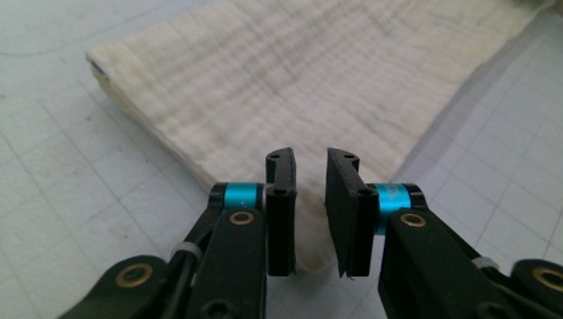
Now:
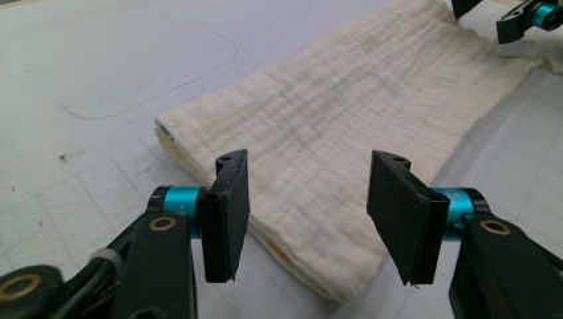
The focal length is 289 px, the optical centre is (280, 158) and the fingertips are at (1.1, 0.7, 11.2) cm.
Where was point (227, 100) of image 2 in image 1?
[180, 32]
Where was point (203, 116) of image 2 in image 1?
[148, 51]
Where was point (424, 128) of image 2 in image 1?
[417, 74]
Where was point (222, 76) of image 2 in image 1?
[180, 6]
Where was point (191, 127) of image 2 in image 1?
[132, 64]
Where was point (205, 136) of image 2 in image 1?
[149, 76]
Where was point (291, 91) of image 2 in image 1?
[261, 24]
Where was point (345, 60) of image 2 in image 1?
out of view
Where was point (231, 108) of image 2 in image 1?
[184, 42]
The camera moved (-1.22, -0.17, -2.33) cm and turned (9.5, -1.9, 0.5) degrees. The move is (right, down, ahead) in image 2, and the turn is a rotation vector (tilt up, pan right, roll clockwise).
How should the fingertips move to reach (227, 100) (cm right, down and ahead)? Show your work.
Match in image 1: (180, 32)
Lens distortion: small
Without the rotation = (180, 32) rotated by (-9.5, 1.9, -0.5) degrees = (195, 87)
Parallax in x = 195 − 227 = -32 px
Pixels from centre = 195 − 280 = -85 px
Depth = (focal length × move right − pixels from centre × move ahead) / parallax = (289 × (-1.22) − (-85) × (-2.33)) / (-32) = (-352.58 − 198.05) / (-32) = -550.63 / (-32) = 17.2 cm
Right of the camera = (x − centre x) × depth / focal length = (227 − 280) × 17.2 / 289 = -3.2 cm
Down from the camera = (y − centre y) × depth / focal length = (100 − 158) × 17.2 / 289 = -3.5 cm
Offset = (right, down, depth) − fingertips = (-3.2, -3.5, 17.2) − (1.1, 0.7, 11.2) = (-4.3, -4.2, 6.0) cm
Between the fingers? no
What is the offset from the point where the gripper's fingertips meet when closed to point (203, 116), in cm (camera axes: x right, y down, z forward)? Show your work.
Match in image 1: (148, 51)
Lens distortion: small
Without the rotation = (148, 51) rotated by (-9.5, 1.9, -0.5) degrees = (164, 105)
Parallax in x = 164 − 203 = -39 px
Pixels from centre = 164 − 280 = -116 px
Depth = (focal length × move right − pixels from centre × move ahead) / parallax = (289 × (-1.22) − (-116) × (-2.33)) / (-39) = (-352.58 − 270.28) / (-39) = -622.86 / (-39) = 16.0 cm
Right of the camera = (x − centre x) × depth / focal length = (203 − 280) × 16.0 / 289 = -4.3 cm
Down from the camera = (y − centre y) × depth / focal length = (116 − 158) × 16.0 / 289 = -2.3 cm
Offset = (right, down, depth) − fingertips = (-4.3, -2.3, 16.0) − (1.1, 0.7, 11.2) = (-5.4, -3.0, 4.8) cm
Between the fingers? no
